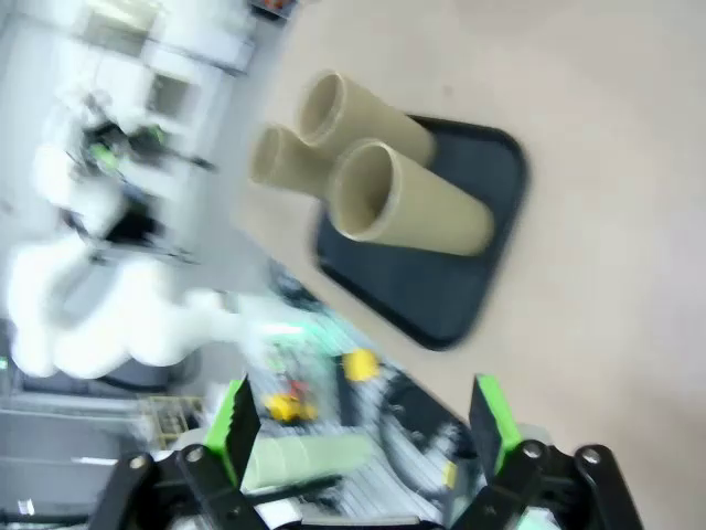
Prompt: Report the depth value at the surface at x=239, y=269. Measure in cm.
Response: 298.4 centimetres

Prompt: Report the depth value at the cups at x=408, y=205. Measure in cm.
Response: 31.9 centimetres

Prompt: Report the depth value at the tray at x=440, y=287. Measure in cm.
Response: 46.1 centimetres

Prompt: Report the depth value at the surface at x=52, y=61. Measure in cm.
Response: 251.1 centimetres

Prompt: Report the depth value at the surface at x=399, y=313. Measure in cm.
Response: 50.6 centimetres

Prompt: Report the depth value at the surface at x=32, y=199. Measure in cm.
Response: 288.6 centimetres

